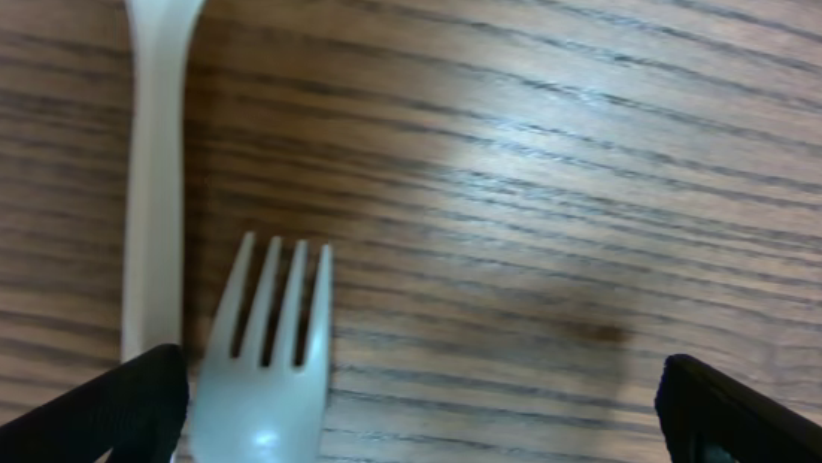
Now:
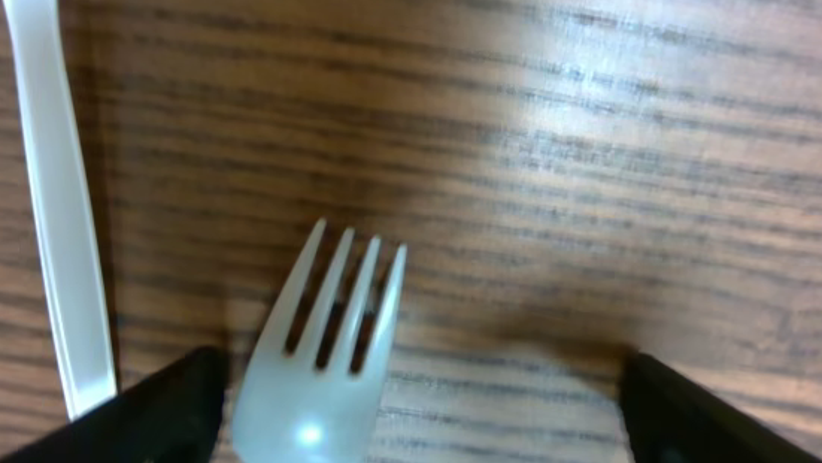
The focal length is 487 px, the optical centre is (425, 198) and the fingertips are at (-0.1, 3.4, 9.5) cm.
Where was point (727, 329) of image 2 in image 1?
[723, 361]
